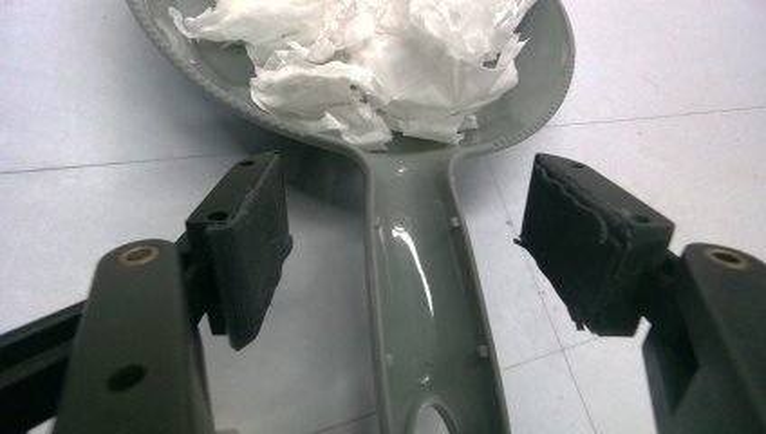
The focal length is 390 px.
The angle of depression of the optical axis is 62°.
